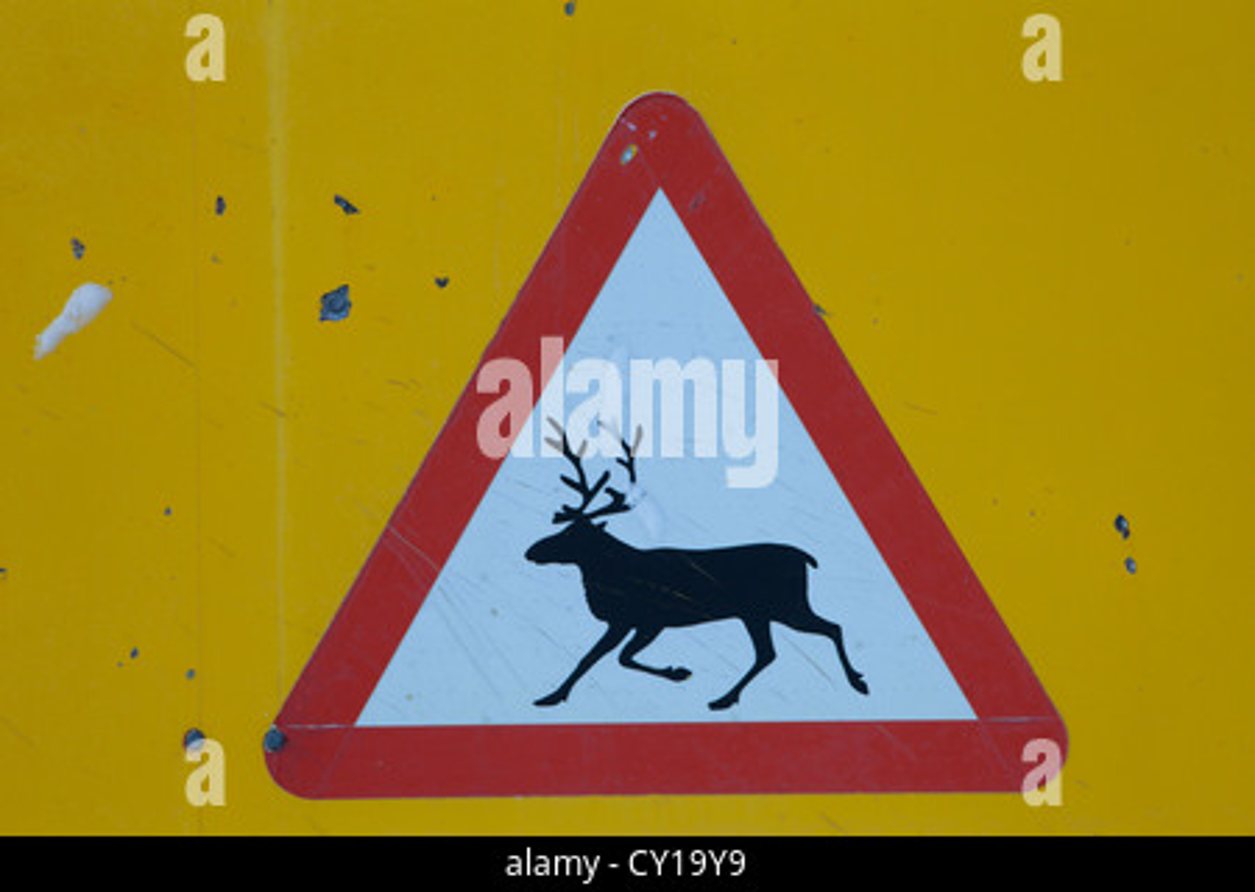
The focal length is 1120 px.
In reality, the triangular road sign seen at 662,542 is 0.78 m wide.
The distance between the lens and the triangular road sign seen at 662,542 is 1.26 m.
